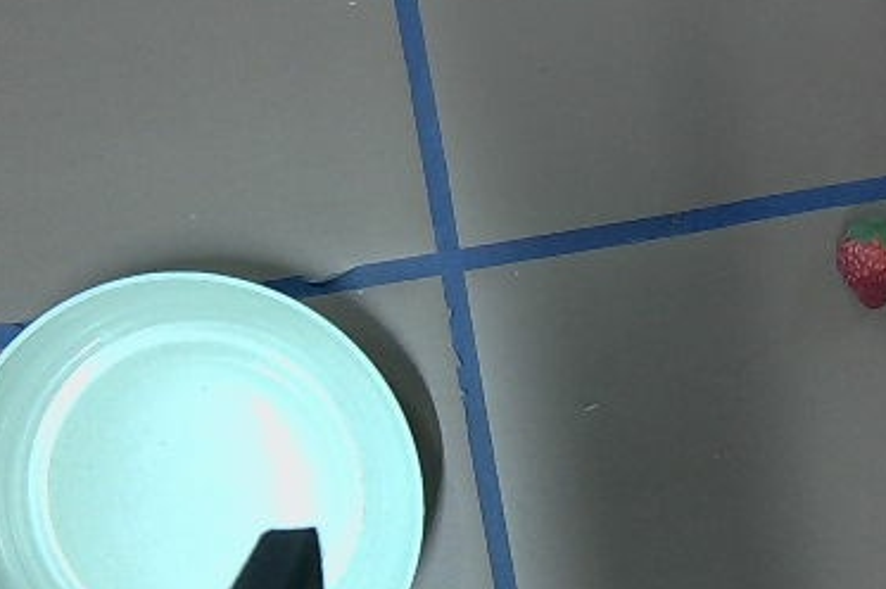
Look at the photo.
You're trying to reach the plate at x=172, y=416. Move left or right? Left.
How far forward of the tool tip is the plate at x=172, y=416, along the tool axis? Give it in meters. 0.288 m.
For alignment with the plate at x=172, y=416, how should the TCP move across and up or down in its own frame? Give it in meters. Left by 0.185 m, down by 0.078 m.
